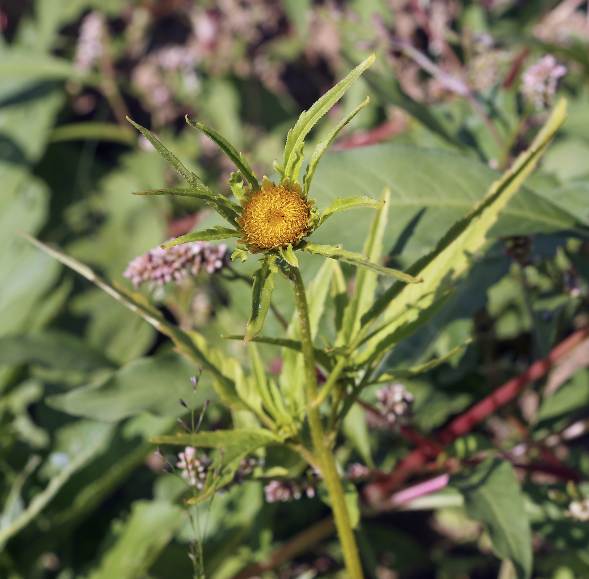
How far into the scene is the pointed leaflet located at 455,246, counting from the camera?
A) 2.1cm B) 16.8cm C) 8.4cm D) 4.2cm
B)
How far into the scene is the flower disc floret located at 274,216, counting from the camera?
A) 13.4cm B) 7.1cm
A)
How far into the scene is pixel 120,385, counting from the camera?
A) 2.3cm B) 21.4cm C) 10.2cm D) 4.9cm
B)
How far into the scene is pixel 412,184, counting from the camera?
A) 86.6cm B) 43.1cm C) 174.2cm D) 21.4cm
D)
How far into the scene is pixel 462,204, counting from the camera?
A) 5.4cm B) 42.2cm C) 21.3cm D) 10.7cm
C)
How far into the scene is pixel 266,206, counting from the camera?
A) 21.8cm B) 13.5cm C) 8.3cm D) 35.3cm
B)
